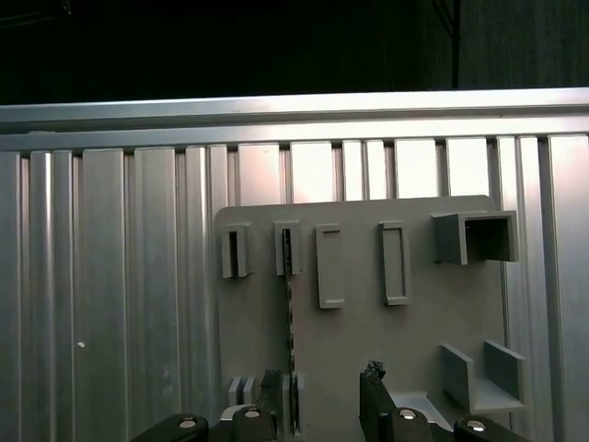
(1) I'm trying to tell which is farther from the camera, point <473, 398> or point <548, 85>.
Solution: Point <548, 85>.
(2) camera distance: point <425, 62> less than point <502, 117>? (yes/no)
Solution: No.
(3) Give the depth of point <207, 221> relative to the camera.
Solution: About 27.4 centimetres.
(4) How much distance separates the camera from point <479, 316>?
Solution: About 26.6 centimetres.
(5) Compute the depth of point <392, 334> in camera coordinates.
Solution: About 26.5 centimetres.
